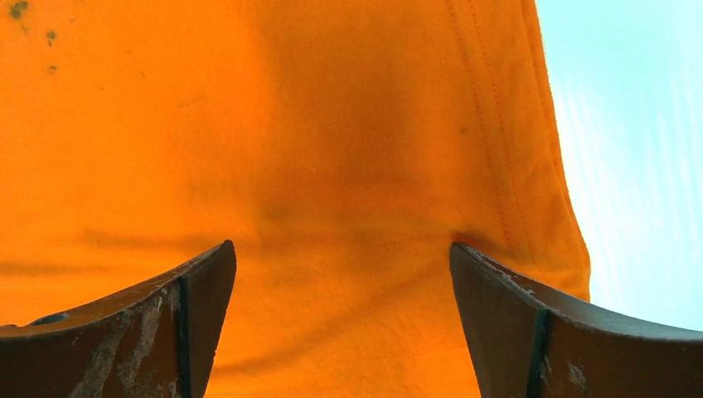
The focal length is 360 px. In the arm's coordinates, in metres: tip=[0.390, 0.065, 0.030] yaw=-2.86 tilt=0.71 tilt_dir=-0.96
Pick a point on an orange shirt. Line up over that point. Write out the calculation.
Orange shirt: pixel (326, 132)
Spot straight below the gripper: (350, 241)
Error right in the image: about -0.010 m
Error up in the image: about 0.048 m
Image right, in the arm's axes = (cos(yaw), sin(yaw)) = (cos(-2.86), sin(-2.86)) = (-0.961, -0.278)
Image up, in the arm's axes = (-sin(yaw), cos(yaw)) = (0.278, -0.961)
Move = error right * image right + error up * image up = -0.010 * (-0.961, -0.278) + 0.048 * (0.278, -0.961) = (0.023, -0.043) m
New position = tip + move = (0.390, 0.065) + (0.023, -0.043) = (0.413, 0.022) m
Length of the move = sqrt(0.023^2 + (-0.043)^2) = 0.049 m
Lined up before moving (within 0.02 m)? 0.049 >= 0.02, so no
